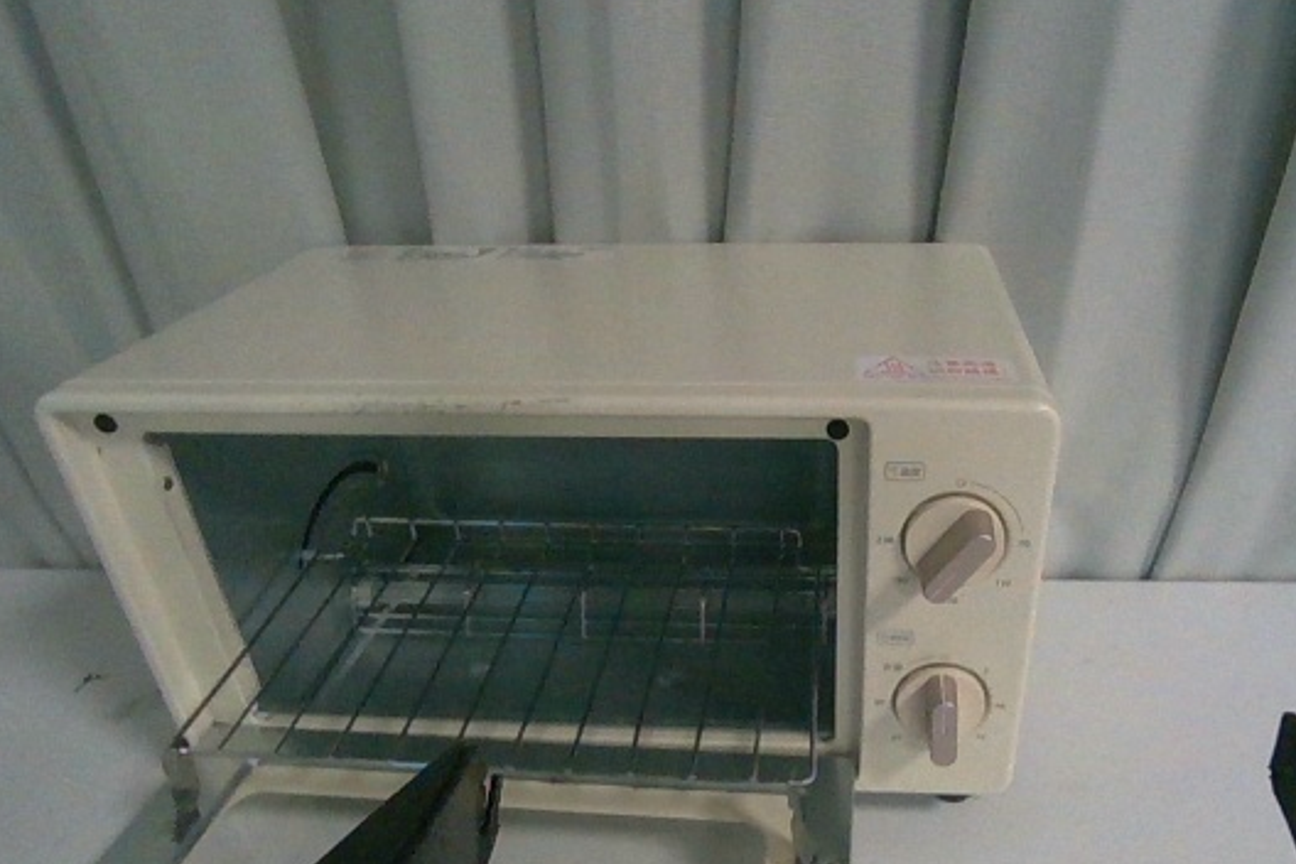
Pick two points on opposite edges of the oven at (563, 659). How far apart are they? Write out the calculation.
Real size ≈ 35.7 cm
Edges: (131, 619), (1020, 703)
Size in pixels = √((1020 - 131)² + (703 - 619)²) = 893 px
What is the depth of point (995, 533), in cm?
32.7
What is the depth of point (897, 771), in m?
0.40
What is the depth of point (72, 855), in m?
0.42
